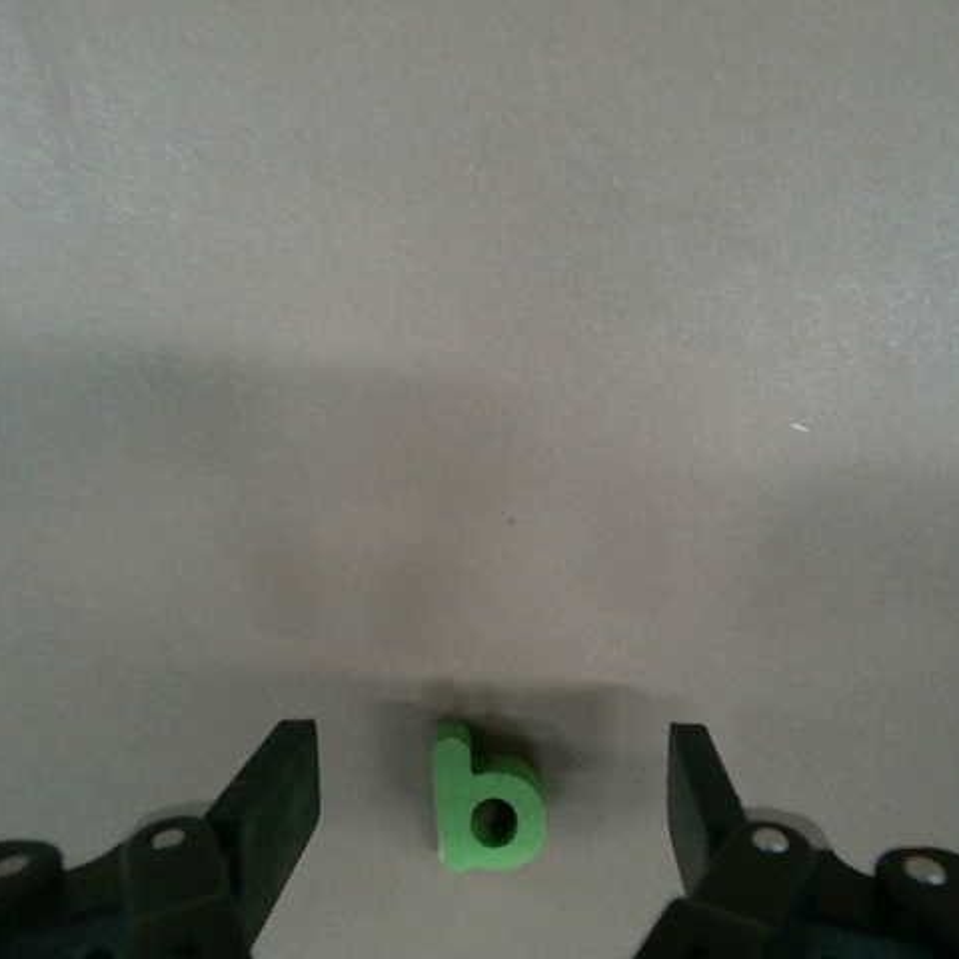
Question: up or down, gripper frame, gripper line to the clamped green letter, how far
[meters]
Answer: Down: 0.011 m.

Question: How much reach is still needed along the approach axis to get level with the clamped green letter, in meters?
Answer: 0.009 m.

